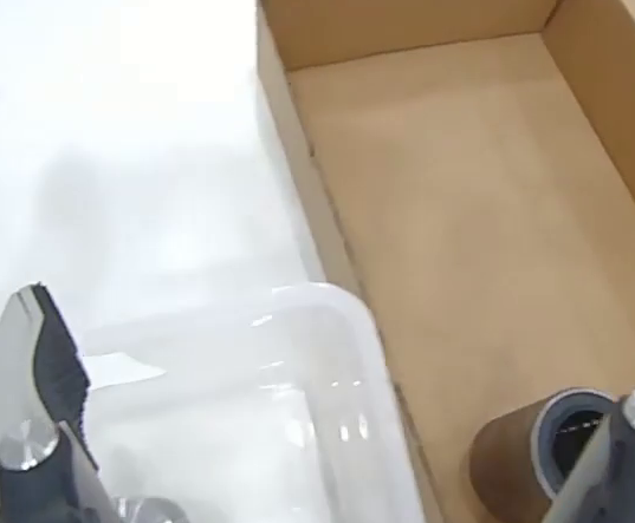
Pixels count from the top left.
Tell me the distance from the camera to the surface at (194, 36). 0.364 meters.
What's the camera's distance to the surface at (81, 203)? 0.312 meters.
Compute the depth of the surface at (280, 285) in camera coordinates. 0.301 meters.
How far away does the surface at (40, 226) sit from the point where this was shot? 0.304 meters.
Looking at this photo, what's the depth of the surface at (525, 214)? 0.325 meters.
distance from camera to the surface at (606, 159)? 0.345 meters.
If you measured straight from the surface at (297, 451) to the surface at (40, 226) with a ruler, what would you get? 0.175 meters.
